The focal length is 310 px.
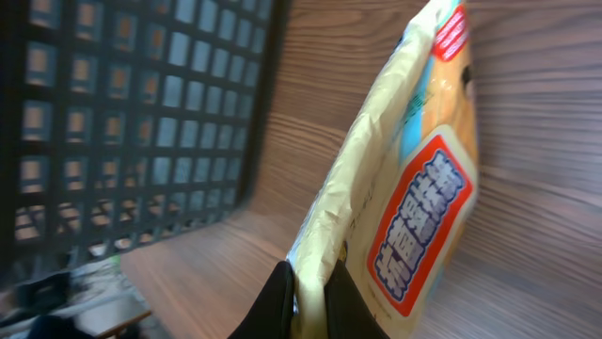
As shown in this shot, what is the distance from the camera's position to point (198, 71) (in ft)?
0.912

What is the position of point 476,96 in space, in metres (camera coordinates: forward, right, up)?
(0.247, 0.141, 0.060)

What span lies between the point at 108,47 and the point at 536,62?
0.311m

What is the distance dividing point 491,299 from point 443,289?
0.036 meters

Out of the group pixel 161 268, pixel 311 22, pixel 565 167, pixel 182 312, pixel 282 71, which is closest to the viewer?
pixel 565 167

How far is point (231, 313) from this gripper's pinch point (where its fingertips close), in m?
0.398

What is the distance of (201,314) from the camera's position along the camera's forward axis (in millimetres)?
484

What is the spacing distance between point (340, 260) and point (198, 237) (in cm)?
44.7

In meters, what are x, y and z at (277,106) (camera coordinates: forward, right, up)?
(0.384, -0.032, 0.080)

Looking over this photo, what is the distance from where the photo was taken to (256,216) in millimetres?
407

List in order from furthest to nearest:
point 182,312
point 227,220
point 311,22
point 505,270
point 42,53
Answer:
point 182,312
point 227,220
point 311,22
point 505,270
point 42,53

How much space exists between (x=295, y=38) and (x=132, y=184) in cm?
24.3

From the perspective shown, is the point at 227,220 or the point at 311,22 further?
the point at 227,220

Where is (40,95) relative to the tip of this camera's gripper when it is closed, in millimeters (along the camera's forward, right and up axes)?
(99, -167, 82)

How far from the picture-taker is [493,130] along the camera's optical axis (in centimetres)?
24.0

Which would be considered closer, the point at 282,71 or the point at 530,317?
the point at 530,317

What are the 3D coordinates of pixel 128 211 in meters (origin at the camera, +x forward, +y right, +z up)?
(0.263, -0.151, -0.035)

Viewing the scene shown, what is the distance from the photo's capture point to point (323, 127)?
1.119ft

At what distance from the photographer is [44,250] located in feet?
0.724

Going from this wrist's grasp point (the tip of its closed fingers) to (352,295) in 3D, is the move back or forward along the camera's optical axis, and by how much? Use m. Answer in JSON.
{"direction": "back", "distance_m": 0.024}

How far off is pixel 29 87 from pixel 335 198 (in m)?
0.212

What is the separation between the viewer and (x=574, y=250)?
0.210m

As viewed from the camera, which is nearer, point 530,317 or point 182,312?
point 530,317

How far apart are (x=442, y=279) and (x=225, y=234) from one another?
29.8 centimetres

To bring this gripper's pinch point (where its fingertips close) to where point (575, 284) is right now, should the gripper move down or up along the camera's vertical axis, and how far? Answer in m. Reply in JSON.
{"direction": "down", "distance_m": 0.045}

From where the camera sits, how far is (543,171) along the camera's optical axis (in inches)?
8.66

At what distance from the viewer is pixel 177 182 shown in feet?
0.961
